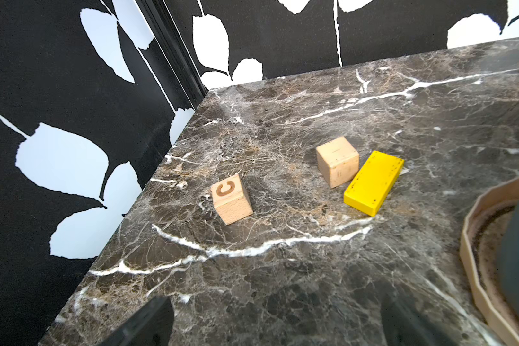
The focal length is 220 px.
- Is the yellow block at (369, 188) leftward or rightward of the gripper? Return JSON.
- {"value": "right"}
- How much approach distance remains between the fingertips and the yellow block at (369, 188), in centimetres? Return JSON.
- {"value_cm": 10.0}
